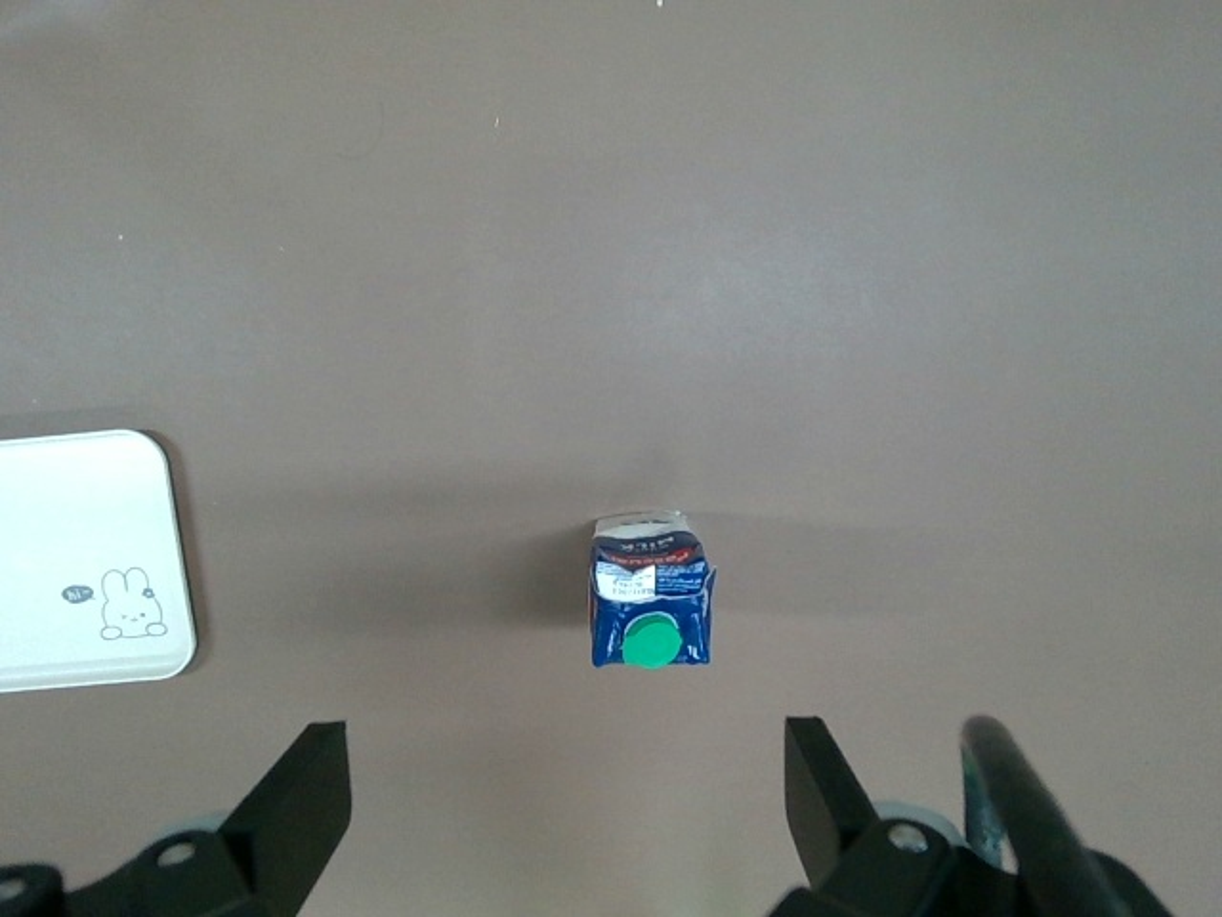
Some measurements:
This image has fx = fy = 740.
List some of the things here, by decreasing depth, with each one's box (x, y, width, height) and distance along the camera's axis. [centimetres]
1. white plastic tray: [0, 430, 197, 262], 63.9 cm
2. blue carton: [590, 512, 126, 157], 42.3 cm

